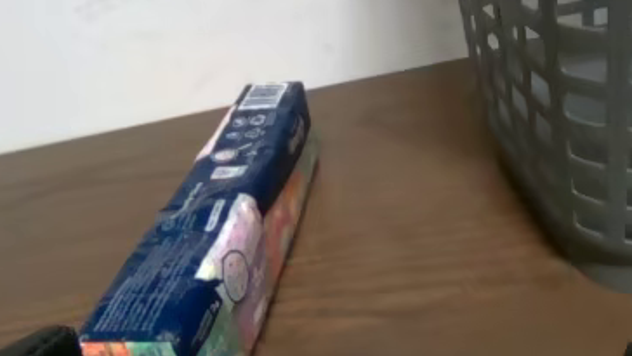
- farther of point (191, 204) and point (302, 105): Point (302, 105).
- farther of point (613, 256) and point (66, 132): Point (66, 132).
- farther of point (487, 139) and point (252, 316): Point (487, 139).
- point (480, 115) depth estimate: 50 cm.
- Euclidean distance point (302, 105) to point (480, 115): 17 cm.
